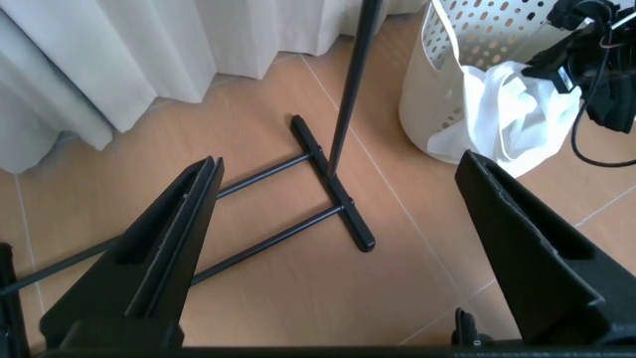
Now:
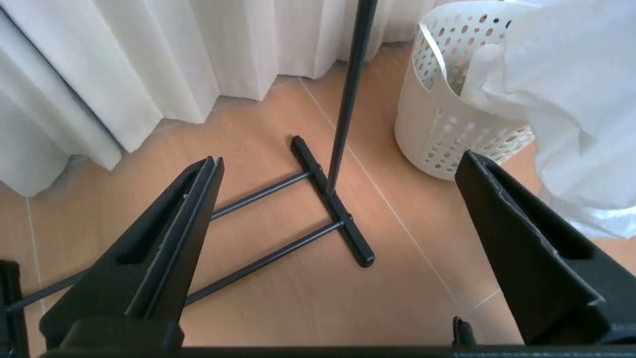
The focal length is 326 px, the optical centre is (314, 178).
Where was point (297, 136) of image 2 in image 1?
[297, 116]
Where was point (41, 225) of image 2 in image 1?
[32, 206]
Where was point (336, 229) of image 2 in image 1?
[336, 213]
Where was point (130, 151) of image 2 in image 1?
[122, 131]
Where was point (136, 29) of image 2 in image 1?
out of view
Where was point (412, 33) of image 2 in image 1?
[420, 4]
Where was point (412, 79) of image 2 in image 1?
[420, 55]
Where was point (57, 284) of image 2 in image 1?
[51, 267]
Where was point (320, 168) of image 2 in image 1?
[321, 150]
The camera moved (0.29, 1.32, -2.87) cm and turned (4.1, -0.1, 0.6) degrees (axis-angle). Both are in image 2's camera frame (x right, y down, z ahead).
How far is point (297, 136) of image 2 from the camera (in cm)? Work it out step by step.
In image 1: (297, 116)
Lens distortion: small
With the camera's turn undone = (297, 116) rotated by (-4.1, 0.1, -0.6) degrees = (297, 140)
Parallax in y = 140 - 136 = 4 px, too small to triangulate
Depth by eye ≈ 92.6 cm
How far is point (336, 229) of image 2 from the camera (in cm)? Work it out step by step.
In image 1: (336, 213)
Lens distortion: small
With the camera's turn undone = (336, 213) rotated by (-4.1, 0.1, -0.6) degrees = (337, 237)
Parallax in y = 237 - 229 = 8 px, too small to triangulate
Depth by eye ≈ 82.2 cm
